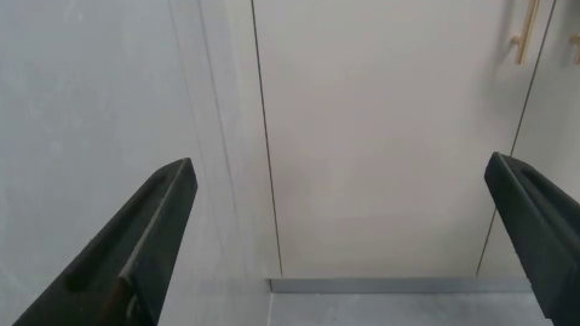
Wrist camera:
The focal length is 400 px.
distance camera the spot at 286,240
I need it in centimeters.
75.6 centimeters
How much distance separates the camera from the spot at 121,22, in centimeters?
30.2 centimeters
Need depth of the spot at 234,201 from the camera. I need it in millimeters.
580 millimeters
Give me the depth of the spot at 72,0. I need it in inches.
9.8 inches
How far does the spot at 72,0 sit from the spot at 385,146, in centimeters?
49.6 centimeters
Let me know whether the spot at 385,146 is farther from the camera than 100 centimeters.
nope
